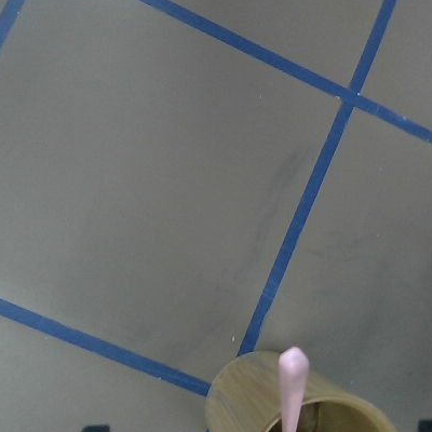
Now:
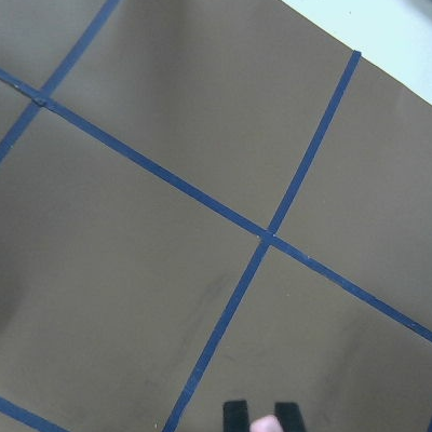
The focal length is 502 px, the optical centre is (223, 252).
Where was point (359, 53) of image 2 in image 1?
out of view
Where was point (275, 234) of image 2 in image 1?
[360, 93]
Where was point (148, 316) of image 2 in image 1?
[210, 210]
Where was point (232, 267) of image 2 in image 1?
[308, 140]
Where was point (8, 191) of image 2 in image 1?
[20, 70]
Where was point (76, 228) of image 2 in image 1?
[109, 108]
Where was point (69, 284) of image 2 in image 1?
[110, 179]
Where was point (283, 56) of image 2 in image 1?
out of view
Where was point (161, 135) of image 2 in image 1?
out of view
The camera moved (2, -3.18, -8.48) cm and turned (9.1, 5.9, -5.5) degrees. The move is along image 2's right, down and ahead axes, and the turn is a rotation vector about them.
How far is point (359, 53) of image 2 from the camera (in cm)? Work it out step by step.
In image 1: out of view, so can't triangulate
Estimated depth ~ 54.2 cm
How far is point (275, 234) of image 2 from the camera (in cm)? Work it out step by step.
In image 1: (360, 93)
Lens distortion: small
With the camera's turn undone = (360, 93) rotated by (-9.1, -5.9, 5.5) degrees = (312, 190)
Parallax in y = 190 - 234 = -44 px
Pixels from centre = 190 - 252 = -62 px
Depth = (focal length * move down - pixels from centre * move ahead) / parallax = (502 * (-3.18) - (-62) * (-8.48)) / (-44) = (-1596.36 - 525.76) / (-44) = -2122.12 / (-44) = 48.2 cm
